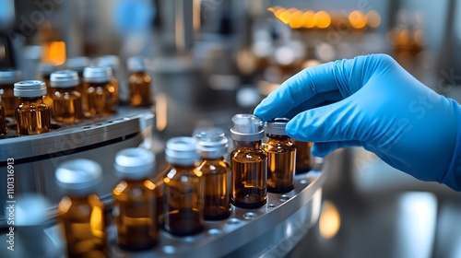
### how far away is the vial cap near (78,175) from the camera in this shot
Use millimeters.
The depth is 355 mm.

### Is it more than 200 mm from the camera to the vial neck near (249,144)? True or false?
True.

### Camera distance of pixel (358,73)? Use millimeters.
The camera is 499 mm from pixel (358,73).

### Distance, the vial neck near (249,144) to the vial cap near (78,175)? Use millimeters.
It's about 128 mm.

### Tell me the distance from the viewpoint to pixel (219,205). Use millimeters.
It's 420 mm away.

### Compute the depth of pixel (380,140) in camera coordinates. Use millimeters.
481 mm.

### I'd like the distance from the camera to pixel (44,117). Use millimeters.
471 mm from the camera.

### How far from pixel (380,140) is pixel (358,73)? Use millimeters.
Looks like 55 mm.

